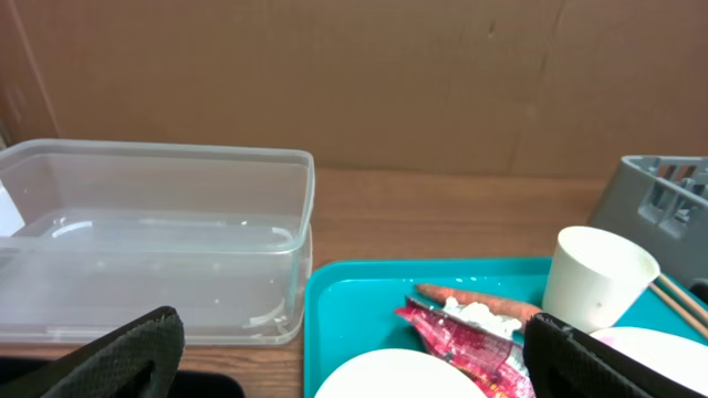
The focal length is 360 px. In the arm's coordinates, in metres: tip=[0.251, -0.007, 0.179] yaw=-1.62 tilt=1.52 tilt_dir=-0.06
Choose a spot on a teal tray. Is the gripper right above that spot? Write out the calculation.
Teal tray: at (357, 291)
Spot straight below the gripper: below the image
Offset right in the image ≈ 0.021 m
Offset up in the image ≈ 0.212 m
Image right, in the arm's axes = (cos(yaw), sin(yaw)) = (cos(-1.62), sin(-1.62)) = (-0.049, -0.999)
Image up, in the arm's axes = (-sin(yaw), cos(yaw)) = (0.999, -0.049)
Move = offset right × image right + offset up × image up = 0.021 × (-0.049, -0.999) + 0.212 × (0.999, -0.049) = (0.211, -0.031) m
New position = tip + move = (0.251, -0.007) + (0.211, -0.031) = (0.462, -0.038) m
Distance to move = √(0.211² + (-0.031)²) = 0.213 m
Lined up (within 0.02 m)? 0.213 ≥ 0.02, so no
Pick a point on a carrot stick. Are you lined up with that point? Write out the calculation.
Carrot stick: at (520, 310)
Spot straight below the gripper: below the image
Offset right in the image ≈ 0.166 m
Offset up in the image ≈ 0.169 m
Image right, in the arm's axes = (cos(yaw), sin(yaw)) = (cos(-1.62), sin(-1.62)) = (-0.049, -0.999)
Image up, in the arm's axes = (-sin(yaw), cos(yaw)) = (0.999, -0.049)
Move = offset right × image right + offset up × image up = 0.166 × (-0.049, -0.999) + 0.169 × (0.999, -0.049) = (0.161, -0.174) m
New position = tip + move = (0.251, -0.007) + (0.161, -0.174) = (0.412, -0.181) m
Distance to move = √(0.161² + (-0.174)²) = 0.237 m
Lined up (within 0.02 m)? 0.237 ≥ 0.02, so no
